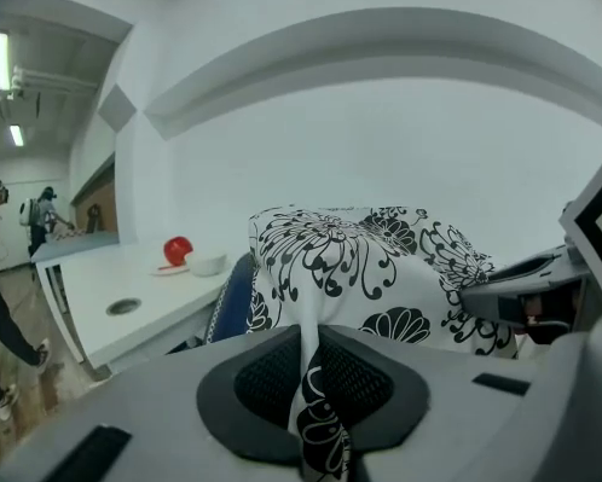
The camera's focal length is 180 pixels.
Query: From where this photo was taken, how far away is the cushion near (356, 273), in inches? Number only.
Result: 4.8
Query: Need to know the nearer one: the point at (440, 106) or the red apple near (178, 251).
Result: point at (440, 106)
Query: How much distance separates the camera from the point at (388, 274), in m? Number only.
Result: 0.127
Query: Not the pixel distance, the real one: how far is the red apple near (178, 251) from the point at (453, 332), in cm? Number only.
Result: 69.2
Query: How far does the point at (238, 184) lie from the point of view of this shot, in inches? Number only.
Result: 26.7
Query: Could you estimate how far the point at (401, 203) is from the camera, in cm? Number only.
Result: 48.1
